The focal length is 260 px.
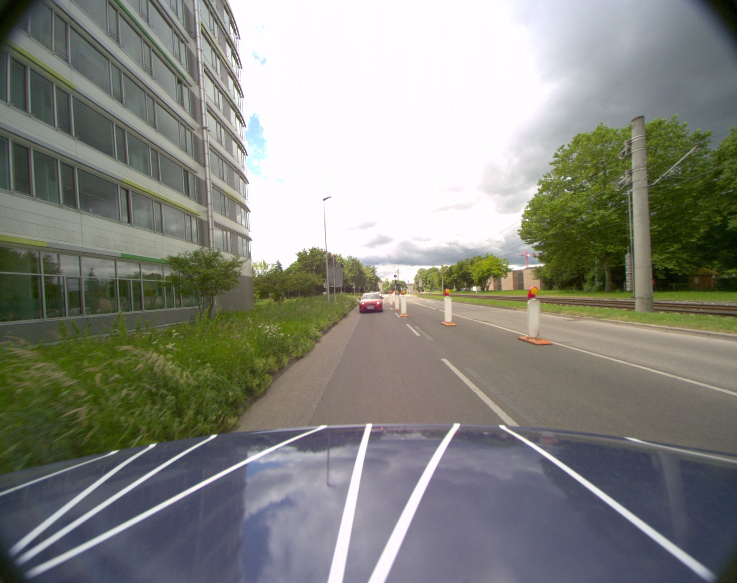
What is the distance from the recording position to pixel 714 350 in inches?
234

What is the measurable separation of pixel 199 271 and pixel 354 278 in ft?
205

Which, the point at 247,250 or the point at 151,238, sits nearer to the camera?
the point at 151,238

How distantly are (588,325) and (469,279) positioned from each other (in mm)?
63600

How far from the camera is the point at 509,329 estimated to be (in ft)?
32.0

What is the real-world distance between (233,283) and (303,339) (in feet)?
18.0

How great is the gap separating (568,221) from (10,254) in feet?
132

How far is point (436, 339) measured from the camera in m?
8.41

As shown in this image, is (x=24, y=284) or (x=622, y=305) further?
(x=622, y=305)

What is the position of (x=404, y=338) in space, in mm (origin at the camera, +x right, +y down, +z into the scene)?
(1165, 1509, 8784)

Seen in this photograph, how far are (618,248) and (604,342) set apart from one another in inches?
937

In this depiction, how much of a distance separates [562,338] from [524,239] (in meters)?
28.0

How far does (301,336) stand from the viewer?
23.8 feet

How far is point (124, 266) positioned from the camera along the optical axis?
1611cm

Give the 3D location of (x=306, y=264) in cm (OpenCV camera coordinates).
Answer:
(-1497, -703, 6112)

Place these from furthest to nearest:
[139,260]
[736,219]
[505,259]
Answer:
[505,259] → [736,219] → [139,260]

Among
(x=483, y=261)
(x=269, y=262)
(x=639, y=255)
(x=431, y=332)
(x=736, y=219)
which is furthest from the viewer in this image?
(x=269, y=262)

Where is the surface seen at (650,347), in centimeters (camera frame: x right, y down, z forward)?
(704, 133, 649)

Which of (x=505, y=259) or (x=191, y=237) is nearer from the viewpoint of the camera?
(x=191, y=237)

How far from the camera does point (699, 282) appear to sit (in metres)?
29.0

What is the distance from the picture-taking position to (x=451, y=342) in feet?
26.3

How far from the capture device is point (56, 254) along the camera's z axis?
10.9 metres

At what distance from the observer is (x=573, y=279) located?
41.8m
